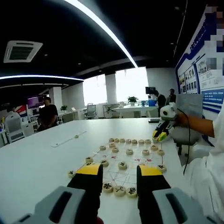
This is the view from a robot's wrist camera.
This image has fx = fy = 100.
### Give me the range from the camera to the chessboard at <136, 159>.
Around 0.30 metres.

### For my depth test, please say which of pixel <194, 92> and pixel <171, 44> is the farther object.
Pixel <171, 44>.

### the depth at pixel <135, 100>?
Around 3.28 metres.

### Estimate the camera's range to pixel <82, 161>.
Around 0.32 metres.

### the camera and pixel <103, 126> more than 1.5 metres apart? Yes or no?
No.

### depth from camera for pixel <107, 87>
Around 5.27 metres.

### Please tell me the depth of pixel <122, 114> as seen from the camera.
Around 2.99 metres.

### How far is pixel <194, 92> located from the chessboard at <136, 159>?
Around 2.93 metres.

